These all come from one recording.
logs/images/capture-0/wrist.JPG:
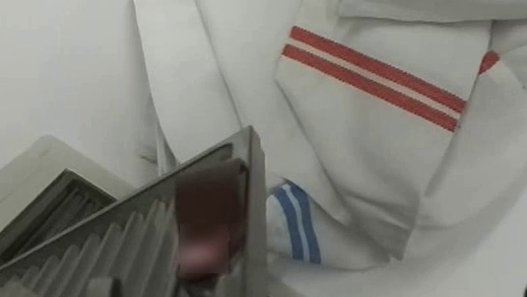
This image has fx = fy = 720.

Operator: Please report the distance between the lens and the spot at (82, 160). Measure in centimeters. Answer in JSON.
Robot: {"result_cm": 64.4}
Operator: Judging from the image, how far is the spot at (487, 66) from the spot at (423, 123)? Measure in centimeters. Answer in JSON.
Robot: {"result_cm": 6.1}
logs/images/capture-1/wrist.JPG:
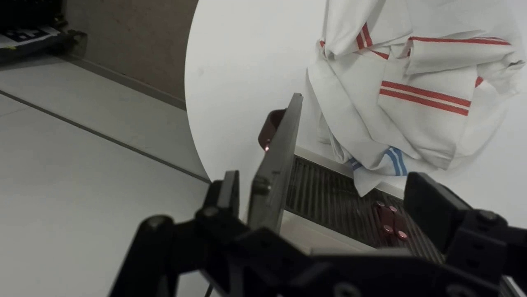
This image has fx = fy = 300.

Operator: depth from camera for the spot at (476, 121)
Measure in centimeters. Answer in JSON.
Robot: {"result_cm": 51.0}
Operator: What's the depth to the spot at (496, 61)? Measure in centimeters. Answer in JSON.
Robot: {"result_cm": 46.5}
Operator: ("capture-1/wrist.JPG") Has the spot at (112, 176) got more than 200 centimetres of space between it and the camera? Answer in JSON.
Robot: {"result": false}
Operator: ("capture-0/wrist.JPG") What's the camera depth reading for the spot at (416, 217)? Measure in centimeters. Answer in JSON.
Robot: {"result_cm": 54.9}
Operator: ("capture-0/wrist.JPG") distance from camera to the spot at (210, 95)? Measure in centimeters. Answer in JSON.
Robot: {"result_cm": 57.8}
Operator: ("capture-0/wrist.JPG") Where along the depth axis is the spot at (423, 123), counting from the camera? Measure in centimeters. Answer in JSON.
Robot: {"result_cm": 53.9}
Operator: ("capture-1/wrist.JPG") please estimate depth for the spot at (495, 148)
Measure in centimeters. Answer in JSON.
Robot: {"result_cm": 58.6}
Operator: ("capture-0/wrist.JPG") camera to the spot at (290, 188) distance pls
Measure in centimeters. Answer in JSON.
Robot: {"result_cm": 56.9}
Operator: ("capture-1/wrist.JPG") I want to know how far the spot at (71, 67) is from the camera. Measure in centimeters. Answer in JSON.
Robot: {"result_cm": 139.7}
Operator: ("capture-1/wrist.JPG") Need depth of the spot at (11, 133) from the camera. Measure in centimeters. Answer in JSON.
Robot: {"result_cm": 89.2}
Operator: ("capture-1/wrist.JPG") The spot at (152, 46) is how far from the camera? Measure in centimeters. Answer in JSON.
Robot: {"result_cm": 144.0}
